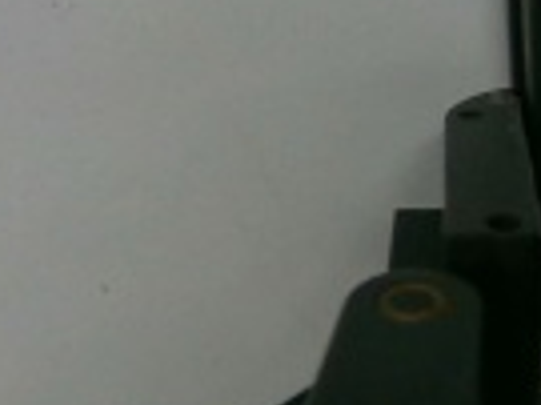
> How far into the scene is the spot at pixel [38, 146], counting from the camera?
approx. 12 cm
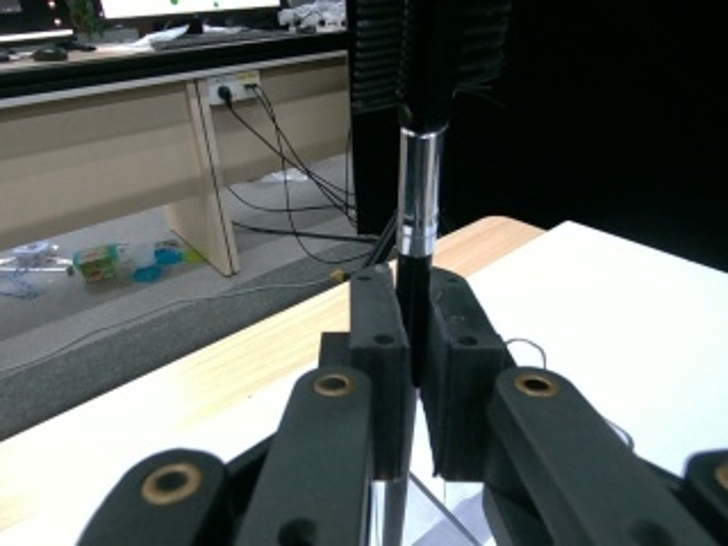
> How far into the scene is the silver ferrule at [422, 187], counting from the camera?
approx. 9 cm
